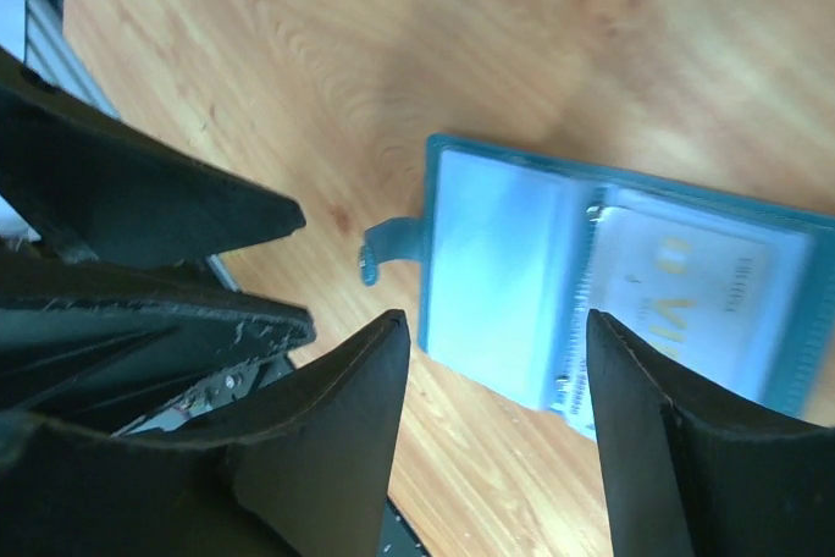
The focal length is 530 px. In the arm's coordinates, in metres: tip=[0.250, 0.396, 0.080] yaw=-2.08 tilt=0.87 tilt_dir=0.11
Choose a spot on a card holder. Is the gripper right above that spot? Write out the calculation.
Card holder: at (549, 238)
Going straight down, the gripper lands at: (565, 284)
Gap right in the picture ≈ -0.007 m
Gap up in the picture ≈ 0.017 m
Picture right, in the arm's axes = (cos(yaw), sin(yaw)) = (cos(-2.08), sin(-2.08)) = (-0.487, -0.873)
Picture up, in the arm's axes = (-sin(yaw), cos(yaw)) = (0.873, -0.487)
Move = gap right × picture right + gap up × picture up = -0.007 × (-0.487, -0.873) + 0.017 × (0.873, -0.487) = (0.018, -0.002) m
Goal = tip + move = (0.250, 0.396) + (0.018, -0.002) = (0.268, 0.394) m
Length of the move = √(0.018² + (-0.002)²) = 0.018 m
Lined up (within 0.02 m)? 0.018 < 0.02, so yes
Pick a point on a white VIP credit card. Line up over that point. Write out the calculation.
White VIP credit card: at (697, 270)
Going straight down, the gripper lands at: (565, 284)
Gap right in the picture ≈ 0.046 m
Gap up in the picture ≈ 0.011 m
Picture right, in the arm's axes = (cos(yaw), sin(yaw)) = (cos(-2.08), sin(-2.08)) = (-0.487, -0.873)
Picture up, in the arm's axes = (-sin(yaw), cos(yaw)) = (0.873, -0.487)
Move = gap right × picture right + gap up × picture up = 0.046 × (-0.487, -0.873) + 0.011 × (0.873, -0.487) = (-0.013, -0.046) m
Goal = tip + move = (0.250, 0.396) + (-0.013, -0.046) = (0.237, 0.350) m
Length of the move = √((-0.013)² + (-0.046)²) = 0.048 m
Lined up before the move (within 0.02 m)? 0.048 ≥ 0.02, so no
